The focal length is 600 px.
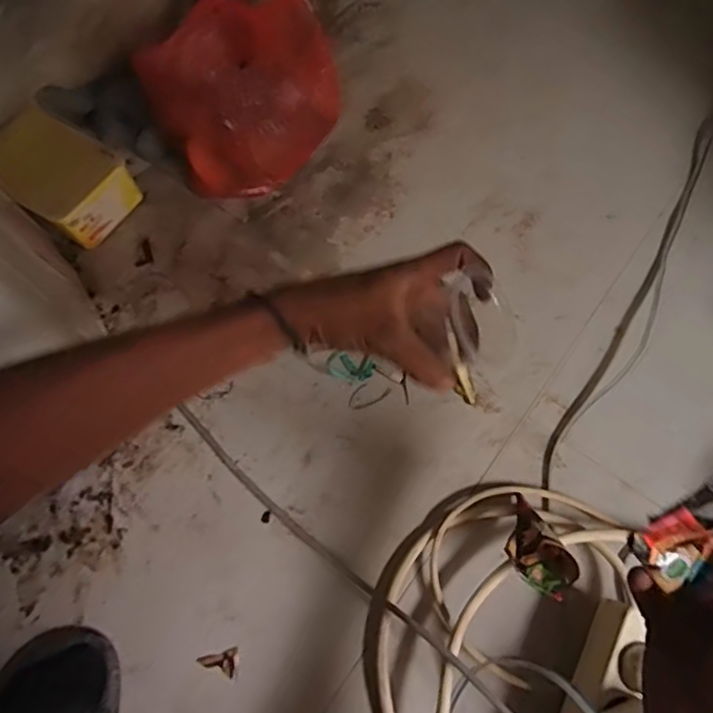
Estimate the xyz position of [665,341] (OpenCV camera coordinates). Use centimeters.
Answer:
(35.8, -1.9, 65.1)

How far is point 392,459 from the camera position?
64.8 cm

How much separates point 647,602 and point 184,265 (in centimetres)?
62.1

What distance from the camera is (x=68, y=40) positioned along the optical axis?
773 millimetres

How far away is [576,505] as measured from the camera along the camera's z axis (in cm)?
60.0

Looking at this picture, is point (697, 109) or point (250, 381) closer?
point (250, 381)

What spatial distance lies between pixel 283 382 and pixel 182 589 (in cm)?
22.2

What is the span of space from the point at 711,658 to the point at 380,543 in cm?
34.4

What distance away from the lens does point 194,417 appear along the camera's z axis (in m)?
0.690

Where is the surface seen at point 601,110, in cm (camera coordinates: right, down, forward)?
(37.9, -38.2, 85.0)

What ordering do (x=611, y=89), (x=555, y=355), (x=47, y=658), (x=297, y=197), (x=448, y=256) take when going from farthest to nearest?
1. (x=611, y=89)
2. (x=297, y=197)
3. (x=555, y=355)
4. (x=47, y=658)
5. (x=448, y=256)

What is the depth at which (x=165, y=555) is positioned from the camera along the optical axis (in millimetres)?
641

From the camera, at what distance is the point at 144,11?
81.2 cm

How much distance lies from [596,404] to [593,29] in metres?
0.796

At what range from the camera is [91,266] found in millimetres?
795

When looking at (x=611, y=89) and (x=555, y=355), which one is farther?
(x=611, y=89)

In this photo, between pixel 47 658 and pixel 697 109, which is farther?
pixel 697 109

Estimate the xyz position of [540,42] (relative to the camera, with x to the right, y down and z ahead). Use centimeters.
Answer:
(31.7, -54.1, 94.5)

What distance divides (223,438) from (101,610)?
188 mm

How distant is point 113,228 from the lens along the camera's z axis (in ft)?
2.618

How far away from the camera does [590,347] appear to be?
2.201ft

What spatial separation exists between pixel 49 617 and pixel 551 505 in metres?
0.495

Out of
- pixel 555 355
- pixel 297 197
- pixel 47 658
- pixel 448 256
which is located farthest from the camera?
pixel 297 197
